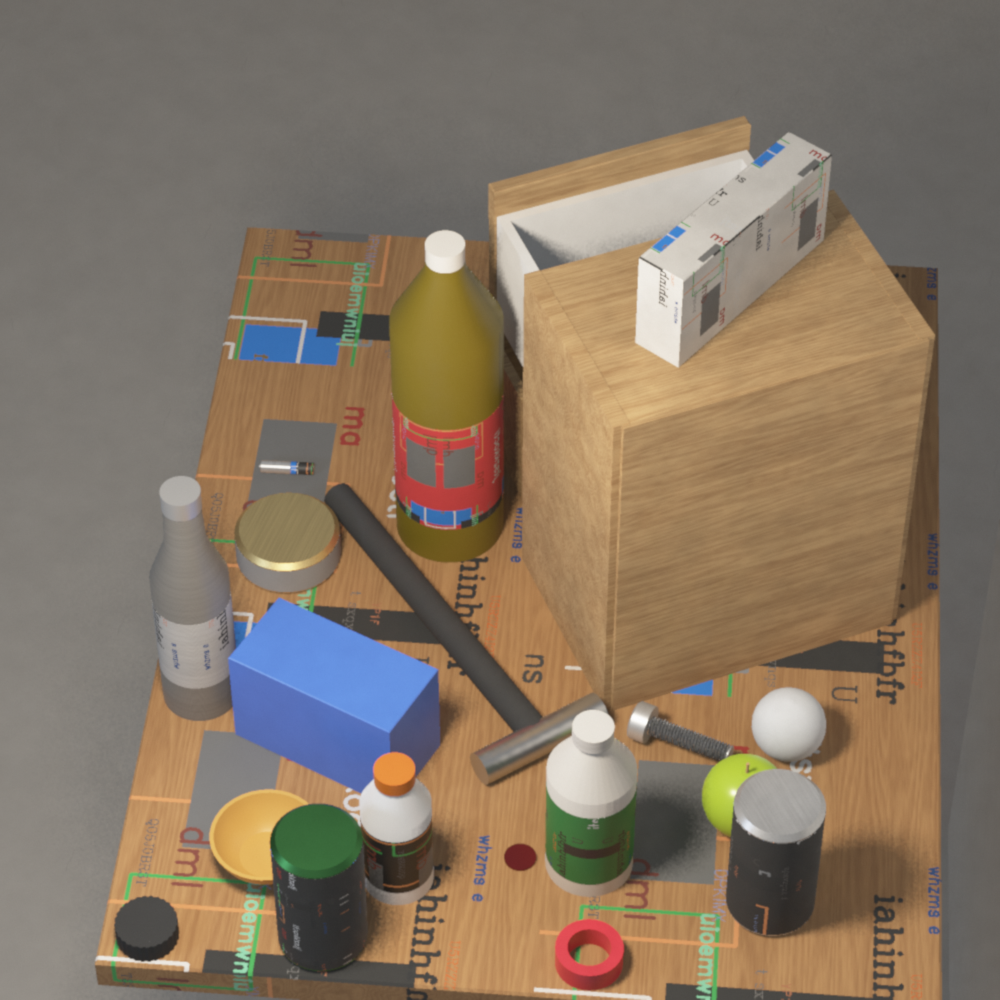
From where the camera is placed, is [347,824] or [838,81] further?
[838,81]

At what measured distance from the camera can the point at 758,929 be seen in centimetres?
238.2

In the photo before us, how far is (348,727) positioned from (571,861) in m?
0.195

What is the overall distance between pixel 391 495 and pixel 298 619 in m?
0.243

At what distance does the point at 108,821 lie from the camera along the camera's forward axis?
3.493 m

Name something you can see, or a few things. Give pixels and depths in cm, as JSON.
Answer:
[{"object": "can", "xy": [287, 542], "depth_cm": 260.7}]

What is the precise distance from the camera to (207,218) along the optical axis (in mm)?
4142

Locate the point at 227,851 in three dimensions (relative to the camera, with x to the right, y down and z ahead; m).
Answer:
(-0.204, 0.263, 2.429)

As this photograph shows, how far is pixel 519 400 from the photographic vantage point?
259.6 cm

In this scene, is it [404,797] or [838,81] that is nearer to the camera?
[404,797]

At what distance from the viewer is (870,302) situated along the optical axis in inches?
94.06

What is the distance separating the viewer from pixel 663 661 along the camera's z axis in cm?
251.4

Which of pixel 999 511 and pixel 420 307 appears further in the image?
pixel 999 511

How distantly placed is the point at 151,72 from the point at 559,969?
7.336 feet

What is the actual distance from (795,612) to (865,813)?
6.75 inches

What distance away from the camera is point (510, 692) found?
8.249 ft

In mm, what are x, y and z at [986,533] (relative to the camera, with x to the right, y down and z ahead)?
(565, 39, 3775)

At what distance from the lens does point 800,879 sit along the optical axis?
2.341m
